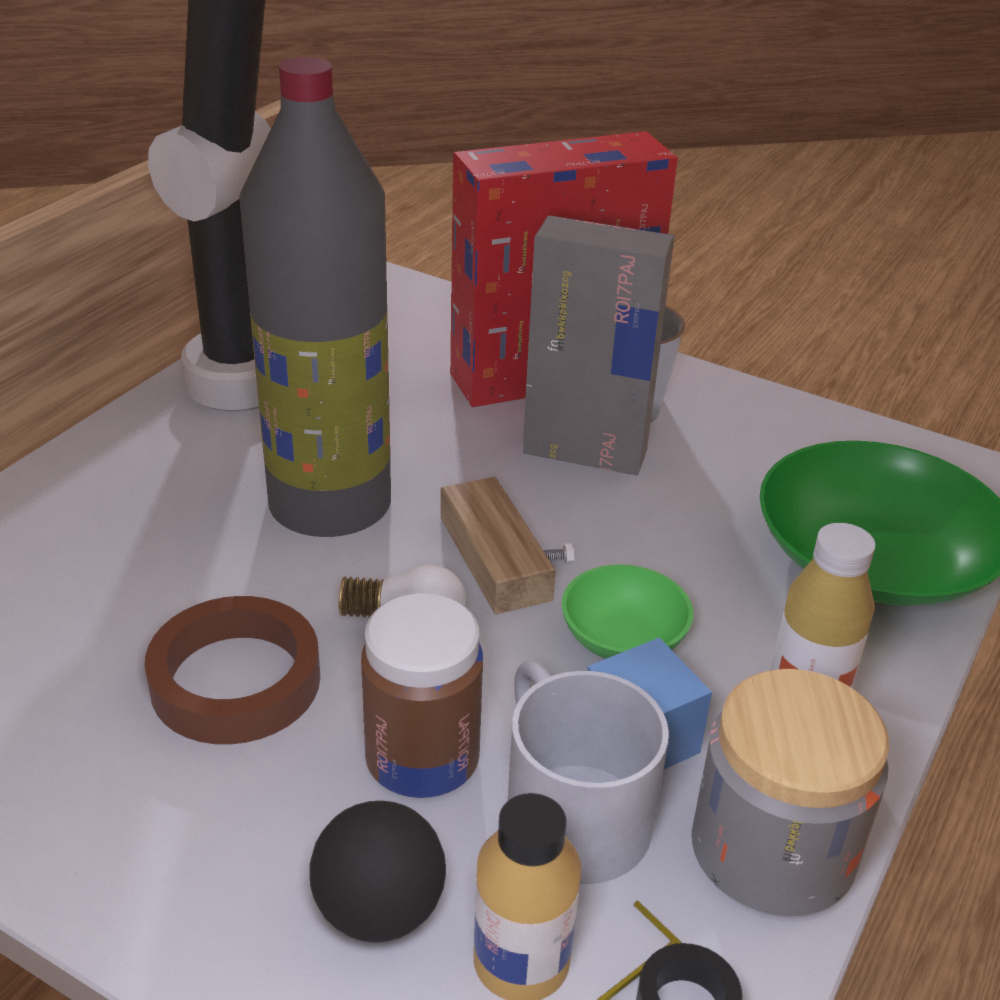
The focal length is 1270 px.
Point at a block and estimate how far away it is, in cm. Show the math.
Pixel: (497, 545)
Edge pixels: (465, 561), (527, 526)
Size in the image = sqrt((527 - 465)^2 + (561 - 526)^2) = 71 px
Real size ≈ 4.8 cm
Distance = focal length * real size / size in the image = 1270 * 4.8 / 71 = 85.9 cm
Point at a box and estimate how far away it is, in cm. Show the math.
Pixel: (594, 342)
Edge pixels: (529, 337), (658, 354)
Size in the image = sqrt((658 - 529)^2 + (354 - 337)^2) = 130 px
Real size ≈ 9.3 cm
Distance = focal length * real size / size in the image = 1270 * 9.3 / 130 = 90.9 cm
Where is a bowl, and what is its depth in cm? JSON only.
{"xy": [901, 510], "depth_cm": 91.6}
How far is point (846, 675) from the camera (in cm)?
70.8
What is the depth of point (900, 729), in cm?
75.5
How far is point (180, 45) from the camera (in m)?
2.873
